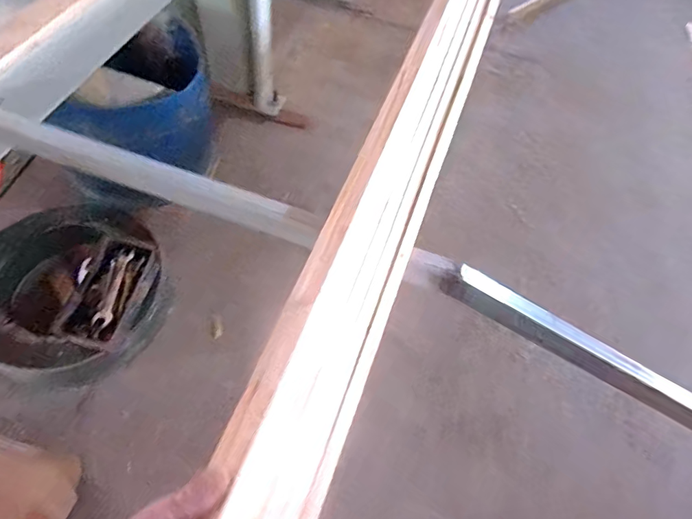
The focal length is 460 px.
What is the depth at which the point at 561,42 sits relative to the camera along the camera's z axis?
7.041 feet

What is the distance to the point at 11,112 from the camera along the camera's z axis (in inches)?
30.00

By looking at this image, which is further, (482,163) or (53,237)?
(482,163)

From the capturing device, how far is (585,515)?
1.249m

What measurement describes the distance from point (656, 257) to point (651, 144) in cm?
61.1

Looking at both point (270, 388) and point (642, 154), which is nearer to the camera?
point (270, 388)

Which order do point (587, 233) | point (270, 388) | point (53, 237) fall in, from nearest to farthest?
point (270, 388) < point (53, 237) < point (587, 233)

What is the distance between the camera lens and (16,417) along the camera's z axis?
1177mm

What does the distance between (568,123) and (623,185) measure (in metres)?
0.354

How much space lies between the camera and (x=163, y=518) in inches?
14.16

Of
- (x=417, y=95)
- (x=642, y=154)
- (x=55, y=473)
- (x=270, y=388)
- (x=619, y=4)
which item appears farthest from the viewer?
(x=619, y=4)

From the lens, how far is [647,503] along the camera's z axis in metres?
1.277

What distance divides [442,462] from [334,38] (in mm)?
1875

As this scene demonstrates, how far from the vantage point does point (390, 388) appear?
1475 mm

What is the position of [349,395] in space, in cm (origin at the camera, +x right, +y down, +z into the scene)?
(0.4, 13.9, 47.0)

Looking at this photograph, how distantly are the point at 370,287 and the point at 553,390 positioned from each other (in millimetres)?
1155

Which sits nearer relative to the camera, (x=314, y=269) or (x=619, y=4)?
(x=314, y=269)

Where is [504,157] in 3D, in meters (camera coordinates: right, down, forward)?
(0.688, -0.443, 2.008)

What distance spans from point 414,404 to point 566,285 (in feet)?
2.370

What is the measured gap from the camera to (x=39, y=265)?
1.435 m

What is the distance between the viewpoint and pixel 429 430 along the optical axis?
1430 millimetres

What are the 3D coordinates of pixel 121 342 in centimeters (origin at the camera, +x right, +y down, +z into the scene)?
(-60.3, 22.2, 124.2)

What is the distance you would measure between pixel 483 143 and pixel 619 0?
108.2 cm
